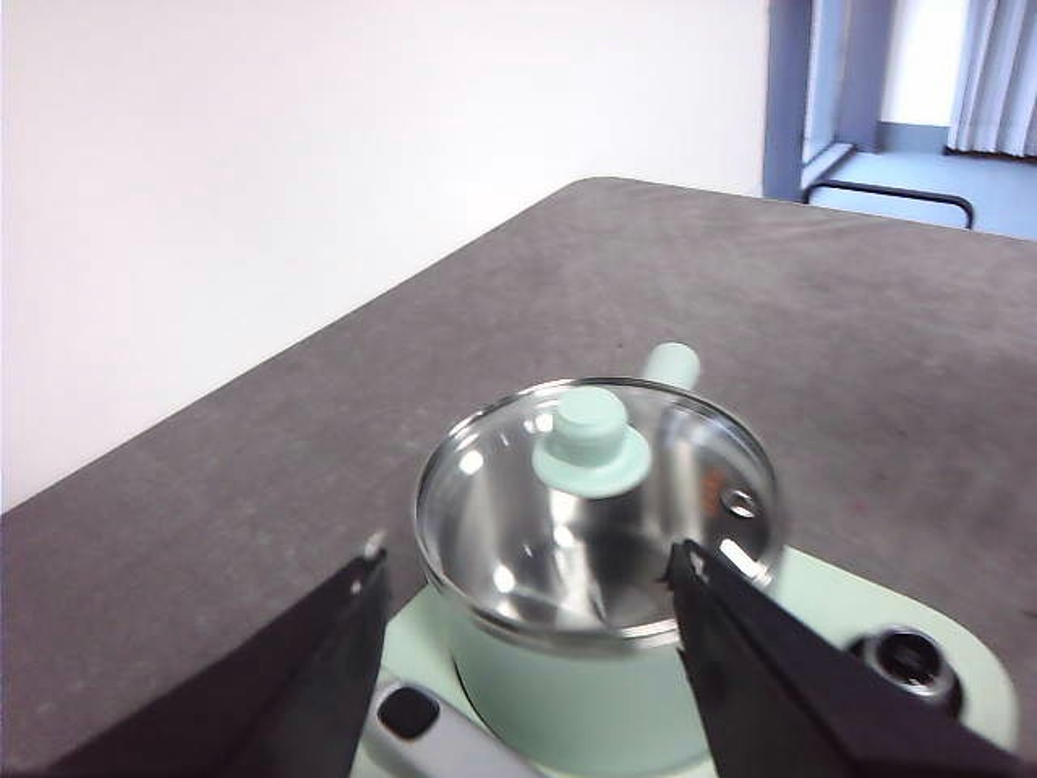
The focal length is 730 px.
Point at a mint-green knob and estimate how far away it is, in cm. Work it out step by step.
Pixel: (592, 454)
Endpoints: (552, 424), (646, 473)
Apparent size = √((646 - 552)² + (473 - 424)²) = 106 px
Real size ≈ 4.3 cm
Depth = focal length · real size / apparent size = 730 · 4.3 / 106 = 29.6 cm
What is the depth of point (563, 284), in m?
0.804
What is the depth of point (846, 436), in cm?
55.3
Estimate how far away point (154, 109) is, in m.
0.586
